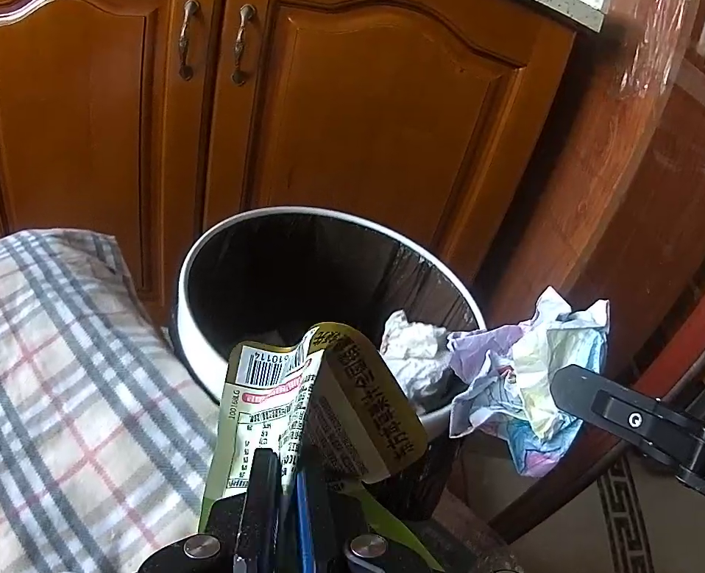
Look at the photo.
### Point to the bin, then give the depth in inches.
(x=199, y=272), 10.9 inches

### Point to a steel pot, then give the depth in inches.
I can't answer that: there isn't a steel pot in the photo.

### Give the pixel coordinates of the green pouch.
(x=302, y=405)

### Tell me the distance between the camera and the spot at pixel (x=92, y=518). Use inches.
6.3 inches

